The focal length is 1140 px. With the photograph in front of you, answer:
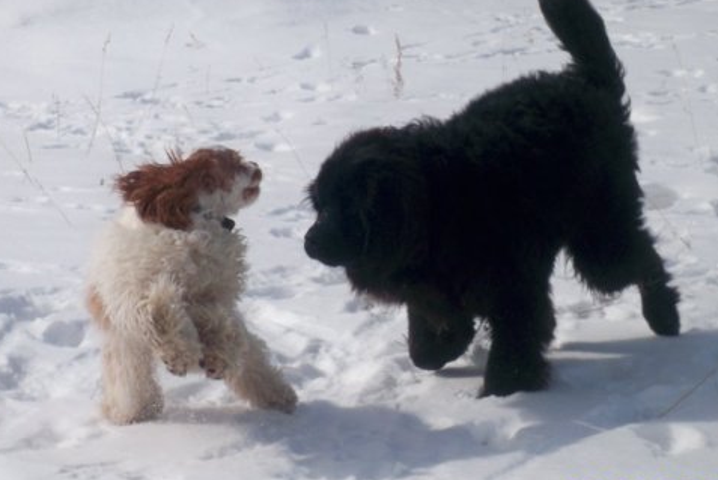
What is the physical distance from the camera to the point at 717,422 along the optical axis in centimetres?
353

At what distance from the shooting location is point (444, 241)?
3.75 meters

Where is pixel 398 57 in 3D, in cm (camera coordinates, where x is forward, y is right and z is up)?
(835, 29, 134)

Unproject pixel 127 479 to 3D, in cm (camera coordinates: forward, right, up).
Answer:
(337, -68, -71)

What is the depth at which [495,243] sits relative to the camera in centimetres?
382

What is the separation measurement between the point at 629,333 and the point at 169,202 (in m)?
1.97

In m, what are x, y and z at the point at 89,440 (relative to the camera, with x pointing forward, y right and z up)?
(3.72, -0.88, -0.65)

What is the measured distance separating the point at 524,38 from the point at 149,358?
238 inches

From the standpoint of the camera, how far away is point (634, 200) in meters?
4.30

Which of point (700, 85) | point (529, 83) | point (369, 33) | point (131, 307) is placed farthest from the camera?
point (369, 33)

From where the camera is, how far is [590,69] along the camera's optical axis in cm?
439

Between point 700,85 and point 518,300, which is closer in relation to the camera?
point 518,300

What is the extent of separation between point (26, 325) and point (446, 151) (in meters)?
1.89

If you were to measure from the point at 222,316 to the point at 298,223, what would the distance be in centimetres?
214

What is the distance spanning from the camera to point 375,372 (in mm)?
4258

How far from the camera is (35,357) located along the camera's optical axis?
4314 mm

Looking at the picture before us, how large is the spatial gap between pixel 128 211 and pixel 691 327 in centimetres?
223

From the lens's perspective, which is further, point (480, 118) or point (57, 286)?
point (57, 286)

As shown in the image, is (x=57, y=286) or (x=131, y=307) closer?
(x=131, y=307)

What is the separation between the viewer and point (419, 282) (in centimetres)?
381

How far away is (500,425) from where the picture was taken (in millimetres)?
3715

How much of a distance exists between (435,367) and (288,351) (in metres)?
0.63

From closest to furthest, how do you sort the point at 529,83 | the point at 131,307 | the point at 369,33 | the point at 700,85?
the point at 131,307 → the point at 529,83 → the point at 700,85 → the point at 369,33
